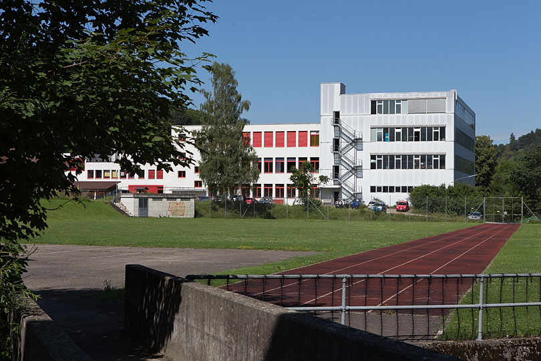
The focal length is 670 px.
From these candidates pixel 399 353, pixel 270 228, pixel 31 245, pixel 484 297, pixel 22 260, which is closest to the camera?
pixel 399 353

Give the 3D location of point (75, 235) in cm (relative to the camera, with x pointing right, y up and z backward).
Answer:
(-1084, -306, -3716)

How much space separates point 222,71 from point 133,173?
7177 centimetres

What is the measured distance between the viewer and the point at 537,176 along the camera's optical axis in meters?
77.9

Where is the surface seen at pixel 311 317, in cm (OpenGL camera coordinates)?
(35, -117, -569)

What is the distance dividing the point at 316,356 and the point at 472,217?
2743 inches

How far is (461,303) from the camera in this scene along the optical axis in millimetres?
12555

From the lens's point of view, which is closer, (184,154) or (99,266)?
(184,154)

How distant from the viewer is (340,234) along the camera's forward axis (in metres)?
42.8

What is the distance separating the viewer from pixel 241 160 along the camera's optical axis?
79.8m

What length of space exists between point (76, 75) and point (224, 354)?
3.25 m

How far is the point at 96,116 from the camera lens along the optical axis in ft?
22.7

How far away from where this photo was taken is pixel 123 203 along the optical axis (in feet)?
243

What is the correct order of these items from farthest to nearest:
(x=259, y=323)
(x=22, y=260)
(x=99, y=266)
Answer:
(x=99, y=266)
(x=22, y=260)
(x=259, y=323)

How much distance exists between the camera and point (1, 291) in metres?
6.85

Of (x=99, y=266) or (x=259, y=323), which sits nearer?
(x=259, y=323)

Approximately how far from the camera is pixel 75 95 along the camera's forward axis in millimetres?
6449

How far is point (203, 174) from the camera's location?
7862 centimetres

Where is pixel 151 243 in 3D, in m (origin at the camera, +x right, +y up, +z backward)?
(-5.69, -2.98, -31.98)

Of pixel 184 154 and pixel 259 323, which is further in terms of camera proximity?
pixel 184 154

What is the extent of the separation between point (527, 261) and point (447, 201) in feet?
162

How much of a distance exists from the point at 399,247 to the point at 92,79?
2641 centimetres

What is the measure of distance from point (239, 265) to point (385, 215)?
52893 mm
